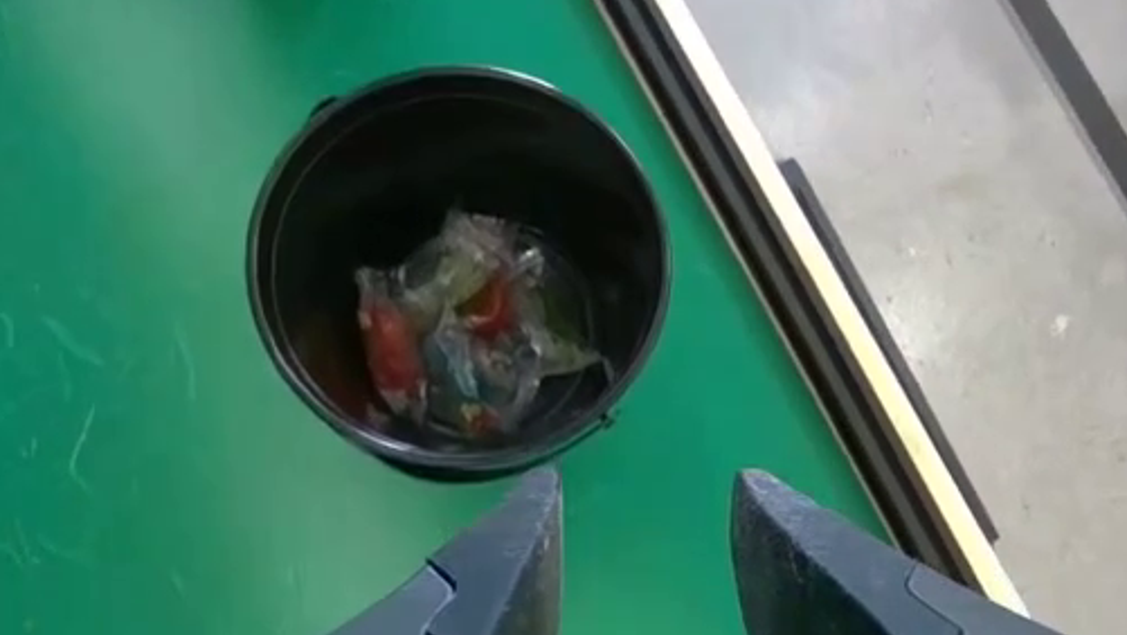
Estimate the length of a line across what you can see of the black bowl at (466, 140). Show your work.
True size: about 14.4 cm
Edges: (344, 433), (571, 100)
Size in the image = sqrt((571 - 344)^2 + (433 - 100)^2) = 403 px
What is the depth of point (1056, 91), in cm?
138.5
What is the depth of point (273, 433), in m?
0.353
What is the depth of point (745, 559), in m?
0.098
